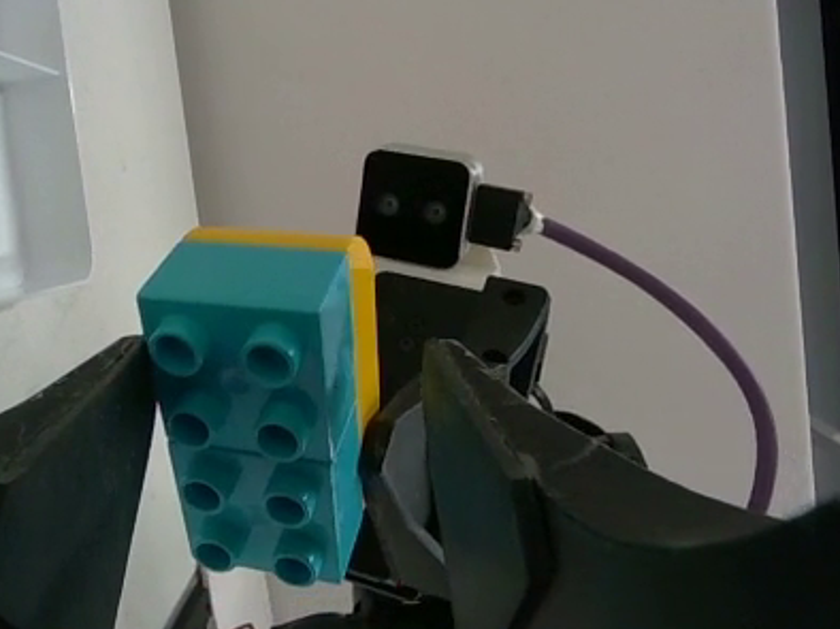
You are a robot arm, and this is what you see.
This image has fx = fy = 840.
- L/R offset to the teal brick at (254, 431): left 0.7 centimeters
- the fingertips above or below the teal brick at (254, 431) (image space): above
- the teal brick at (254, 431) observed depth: 13.9 centimeters
